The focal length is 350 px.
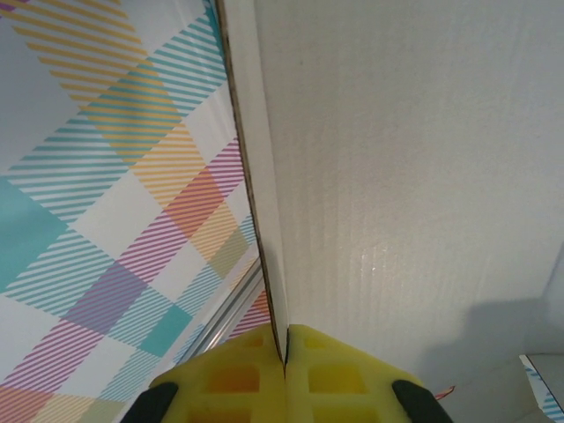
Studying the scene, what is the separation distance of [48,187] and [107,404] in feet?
1.34

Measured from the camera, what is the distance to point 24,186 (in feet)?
1.02

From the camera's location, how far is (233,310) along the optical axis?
73.1 centimetres

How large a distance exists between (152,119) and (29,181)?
0.14m

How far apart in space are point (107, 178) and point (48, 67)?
0.12 m

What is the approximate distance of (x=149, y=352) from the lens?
58.8 cm

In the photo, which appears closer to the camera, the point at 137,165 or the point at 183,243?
the point at 137,165

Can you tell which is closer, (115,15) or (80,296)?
(115,15)

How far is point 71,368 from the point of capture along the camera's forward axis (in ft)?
1.50

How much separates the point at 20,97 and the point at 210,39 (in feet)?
0.68

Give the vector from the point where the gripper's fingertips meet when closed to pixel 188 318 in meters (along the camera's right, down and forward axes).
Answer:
(-0.168, 0.162, 0.549)

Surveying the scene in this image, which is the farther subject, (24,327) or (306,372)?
(24,327)

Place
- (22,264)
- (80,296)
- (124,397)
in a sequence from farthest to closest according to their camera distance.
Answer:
(124,397), (80,296), (22,264)

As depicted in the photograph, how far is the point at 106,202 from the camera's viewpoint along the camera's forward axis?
38.7 cm

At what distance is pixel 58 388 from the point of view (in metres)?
0.45

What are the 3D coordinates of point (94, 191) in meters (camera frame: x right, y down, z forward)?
(-0.197, -0.023, 0.370)

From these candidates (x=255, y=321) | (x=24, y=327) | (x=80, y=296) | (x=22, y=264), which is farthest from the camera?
(x=255, y=321)

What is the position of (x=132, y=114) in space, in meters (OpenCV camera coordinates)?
(-0.154, -0.105, 0.365)

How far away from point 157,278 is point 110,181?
19.4cm

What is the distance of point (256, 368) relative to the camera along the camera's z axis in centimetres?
7.0

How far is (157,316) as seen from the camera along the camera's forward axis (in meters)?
0.56

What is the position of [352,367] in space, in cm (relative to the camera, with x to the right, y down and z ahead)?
(1.5, 3.1, 7.0)

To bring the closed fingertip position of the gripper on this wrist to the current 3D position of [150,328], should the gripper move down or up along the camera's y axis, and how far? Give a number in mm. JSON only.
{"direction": "down", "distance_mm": 153}

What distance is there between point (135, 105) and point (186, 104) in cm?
6.9

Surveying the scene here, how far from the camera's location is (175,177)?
456 millimetres

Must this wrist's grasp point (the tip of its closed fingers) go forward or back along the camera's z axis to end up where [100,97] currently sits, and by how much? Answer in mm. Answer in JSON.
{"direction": "forward", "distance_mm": 236}

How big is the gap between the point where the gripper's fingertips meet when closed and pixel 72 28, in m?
0.32
